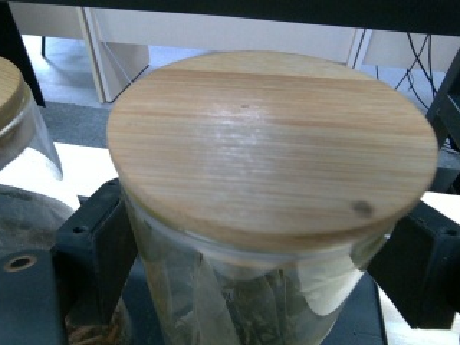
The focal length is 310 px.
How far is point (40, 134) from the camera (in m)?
0.091
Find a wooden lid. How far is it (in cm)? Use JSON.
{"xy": [273, 150], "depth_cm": 5.0}
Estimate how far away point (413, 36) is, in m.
1.171
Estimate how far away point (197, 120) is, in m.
0.056
